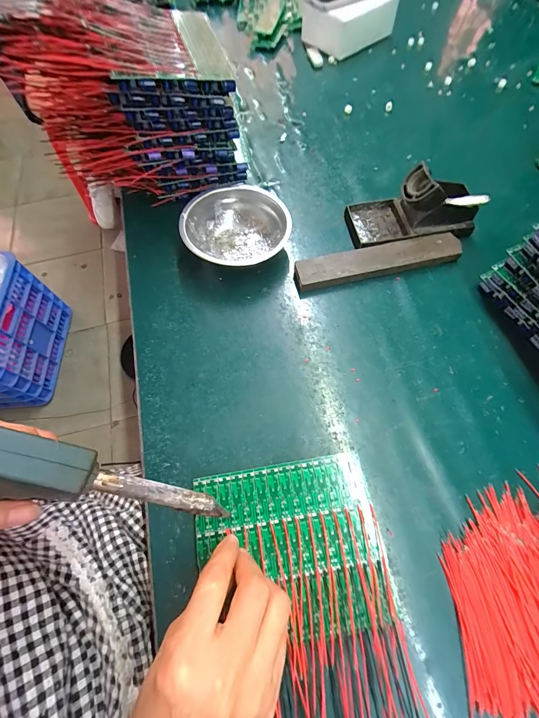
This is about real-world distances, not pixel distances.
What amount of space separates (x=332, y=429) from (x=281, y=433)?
0.05 meters

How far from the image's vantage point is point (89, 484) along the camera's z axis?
18.3 centimetres

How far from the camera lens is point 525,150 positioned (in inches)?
18.19

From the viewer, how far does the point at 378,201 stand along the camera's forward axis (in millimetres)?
403

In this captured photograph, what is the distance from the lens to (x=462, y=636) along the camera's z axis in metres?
0.23

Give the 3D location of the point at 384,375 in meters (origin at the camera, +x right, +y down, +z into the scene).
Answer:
(0.122, 0.018, 0.322)

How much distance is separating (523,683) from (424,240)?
407mm

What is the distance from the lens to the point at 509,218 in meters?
0.41

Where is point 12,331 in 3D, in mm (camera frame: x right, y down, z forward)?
(-738, -80, 871)

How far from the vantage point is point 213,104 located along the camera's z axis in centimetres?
32.9

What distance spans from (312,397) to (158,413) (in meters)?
0.16

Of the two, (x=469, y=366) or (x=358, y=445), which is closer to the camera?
(x=358, y=445)

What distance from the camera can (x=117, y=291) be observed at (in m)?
1.15

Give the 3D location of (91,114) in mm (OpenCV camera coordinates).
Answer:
(-187, -257, 320)

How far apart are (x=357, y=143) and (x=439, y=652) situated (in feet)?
1.98

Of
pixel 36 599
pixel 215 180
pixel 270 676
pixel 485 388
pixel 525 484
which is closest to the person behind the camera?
pixel 270 676

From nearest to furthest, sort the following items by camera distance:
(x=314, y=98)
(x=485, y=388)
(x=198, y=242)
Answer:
(x=485, y=388), (x=198, y=242), (x=314, y=98)

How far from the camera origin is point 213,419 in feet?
1.00

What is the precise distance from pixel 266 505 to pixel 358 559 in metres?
0.08

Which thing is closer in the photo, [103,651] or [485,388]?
[103,651]

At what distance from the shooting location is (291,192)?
438mm

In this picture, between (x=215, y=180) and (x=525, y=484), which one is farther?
(x=215, y=180)

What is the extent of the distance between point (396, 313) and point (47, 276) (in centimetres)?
131.7
